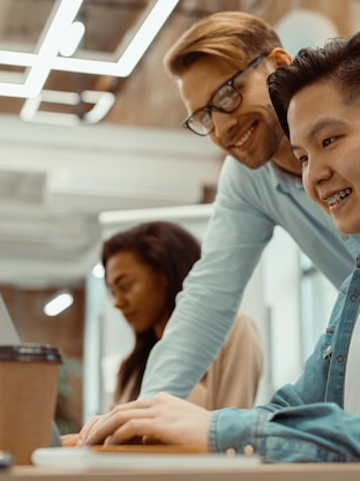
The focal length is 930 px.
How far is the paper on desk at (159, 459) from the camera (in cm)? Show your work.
Edge pixels: (32, 458), (260, 459)
Actual size ≈ 18.7 cm
Apparent size = √((260 - 32)² + (459 - 458)²) = 228 px
Depth = focal length × actual size / apparent size = 930 × 18.7 / 228 = 76.3 cm
